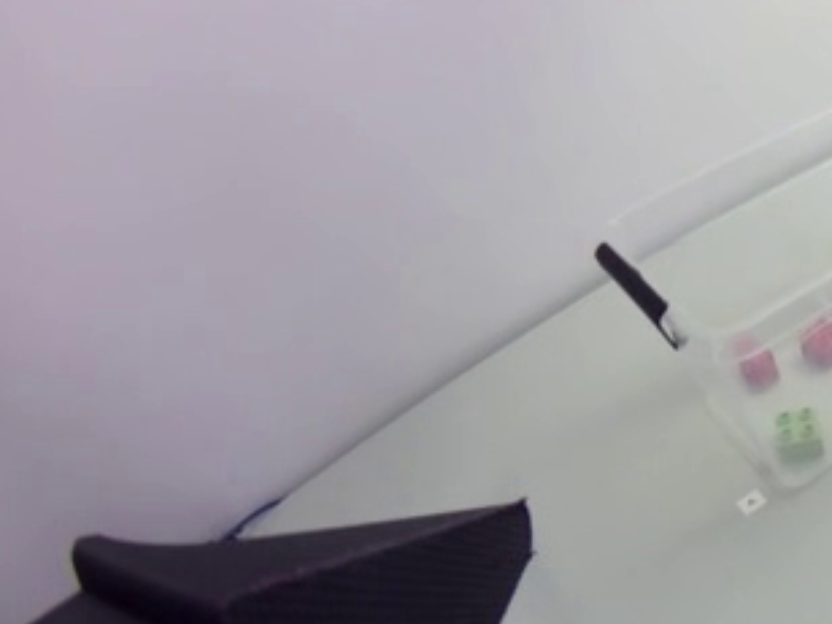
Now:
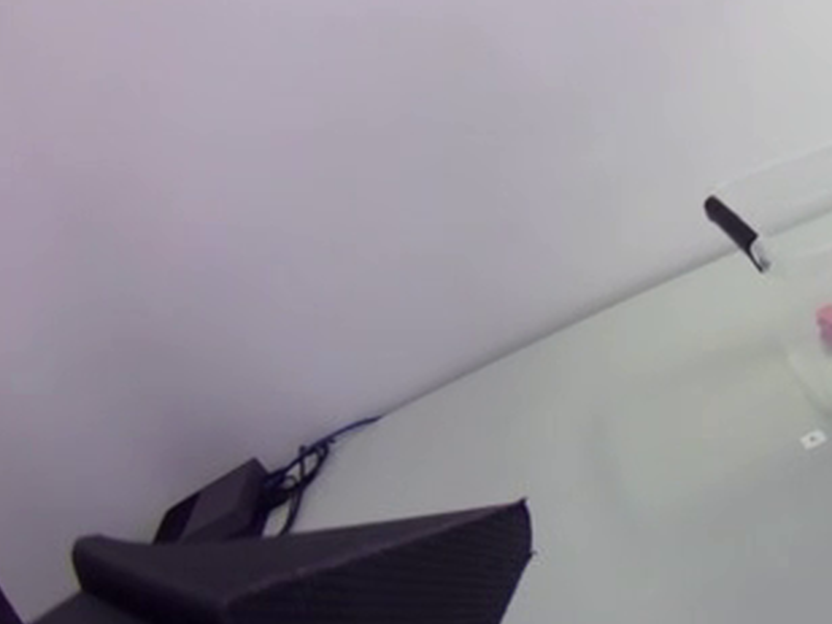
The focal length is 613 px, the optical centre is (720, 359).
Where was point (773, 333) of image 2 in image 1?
[686, 368]
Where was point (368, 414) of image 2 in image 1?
[269, 498]
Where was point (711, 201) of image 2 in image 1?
[603, 250]
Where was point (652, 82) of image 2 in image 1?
[519, 93]
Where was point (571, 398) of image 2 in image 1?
[475, 466]
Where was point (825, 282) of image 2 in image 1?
[755, 352]
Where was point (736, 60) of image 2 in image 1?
[612, 57]
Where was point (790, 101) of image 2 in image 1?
[675, 96]
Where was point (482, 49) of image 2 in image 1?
[325, 82]
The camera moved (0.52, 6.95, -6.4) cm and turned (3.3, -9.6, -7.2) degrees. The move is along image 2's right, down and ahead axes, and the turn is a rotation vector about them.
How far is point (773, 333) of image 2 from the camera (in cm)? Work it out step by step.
Match in image 1: (686, 368)
Lens distortion: small
With the camera's turn undone = (686, 368) rotated by (-3.3, 9.6, 7.2) degrees = (786, 406)
Parallax in y = 406 - 333 = 73 px
Pixels from centre = 406 - 359 = 47 px
Depth = (focal length × move down - pixels from centre × move ahead) / parallax = (613 × 6.95 - 47 × (-6.4)) / 73 = (4260.35 - (-300.8)) / 73 = 4561.15 / 73 = 62.5 cm
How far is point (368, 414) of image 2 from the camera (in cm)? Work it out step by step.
Match in image 1: (269, 498)
Lens distortion: too large to triangulate
Estimated depth ≈ 74.4 cm
